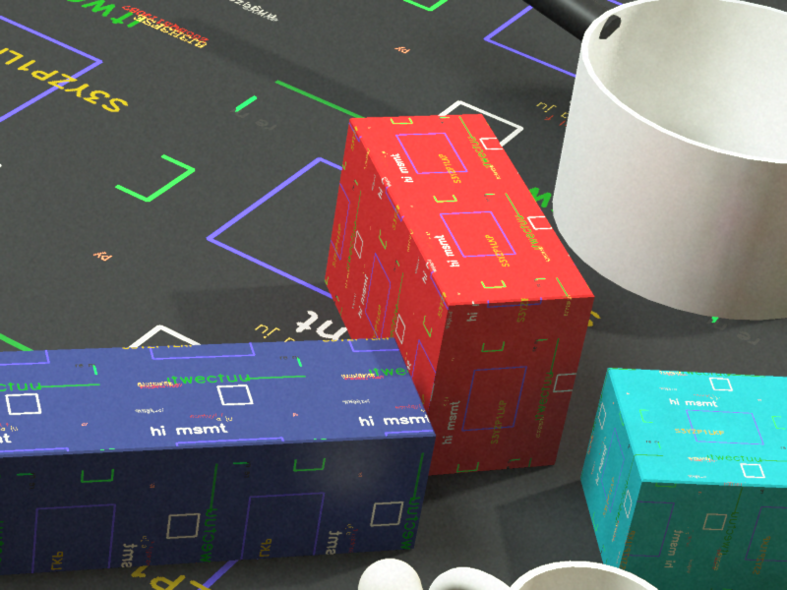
> How far is the box at pixel 459,286 away from the surface at 8,424 in metres? Round it.
0.20m
> How far is the surface at 353,492 away from the surface at 637,78 in metres? Round it.
0.39m
> How far is the surface at 249,526 away from the surface at 549,449 in metres? Round it.
0.16m
> How far is the surface at 711,468 away from the surface at 71,46 in metres? Round it.
0.51m
> Find out if the box at pixel 459,286 is farther than 1.5m from the camera
True or false?
False
